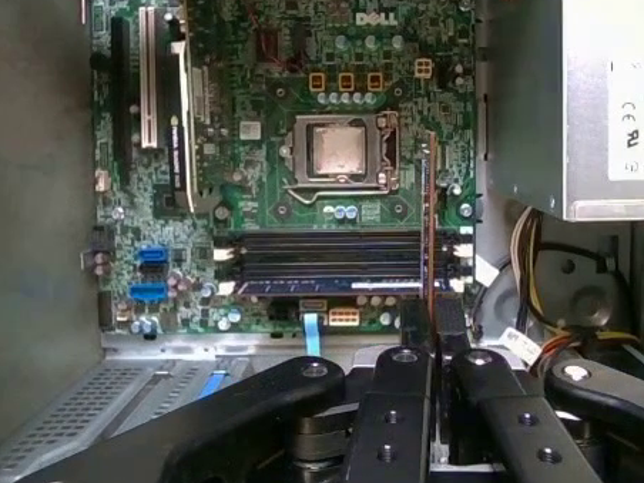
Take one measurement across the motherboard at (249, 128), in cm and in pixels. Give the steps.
Actual size ≈ 24.5 cm
Endpoints: (93, 128), (475, 128)
Apparent size = 475 - 93 = 382 px
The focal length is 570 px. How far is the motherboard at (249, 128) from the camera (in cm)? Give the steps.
Distance from the camera = focal length × actual size / apparent size = 570 × 24.5 / 382 = 36.6 cm
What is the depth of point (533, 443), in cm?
8.4
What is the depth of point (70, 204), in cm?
33.6
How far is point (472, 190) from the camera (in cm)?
36.6
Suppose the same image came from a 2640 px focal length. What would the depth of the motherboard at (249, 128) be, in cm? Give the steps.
Distance from the camera = focal length × actual size / apparent size = 2640 × 24.5 / 382 = 169.3 cm
